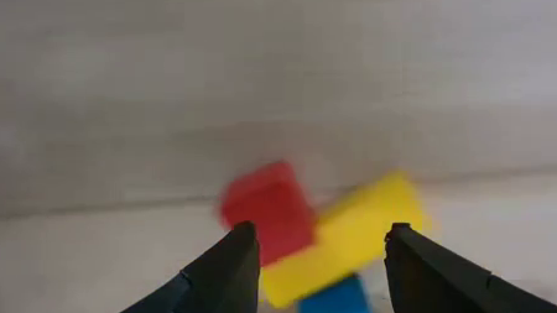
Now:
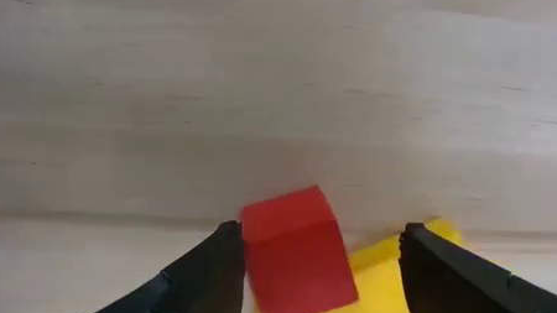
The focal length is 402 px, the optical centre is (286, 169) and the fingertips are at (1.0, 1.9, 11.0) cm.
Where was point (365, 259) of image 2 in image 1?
[331, 213]
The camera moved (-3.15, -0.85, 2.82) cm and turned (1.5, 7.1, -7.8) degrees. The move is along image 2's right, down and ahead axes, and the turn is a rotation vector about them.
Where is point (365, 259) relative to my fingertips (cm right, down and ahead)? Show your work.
Match in image 1: (331, 213)
Lens distortion: small
Without the rotation = (331, 213) rotated by (-1.5, -7.1, 7.8) degrees = (274, 226)
Shift in x = 274 − 365 = -91 px
Pixels from centre = 274 − 286 = -12 px
Depth = (focal length × move right − pixels from centre × move ahead) ÷ shift = (402 × (-3.15) − (-12) × 2.82) ÷ (-91) = (-1266.3 − (-33.84)) ÷ (-91) = -1232.46 ÷ (-91) = 13.5 cm
Right of the camera = (x − centre x) × depth ÷ focal length = (365 − 286) × 13.5 ÷ 402 = 2.7 cm
Down from the camera = (y − centre y) × depth ÷ focal length = (259 − 169) × 13.5 ÷ 402 = 3.0 cm
Offset = (right, down, depth) − fingertips = (2.7, 3.0, 13.5) − (1.0, 1.9, 11.0) = (1.7, 1.1, 2.5) cm
Between the fingers? no
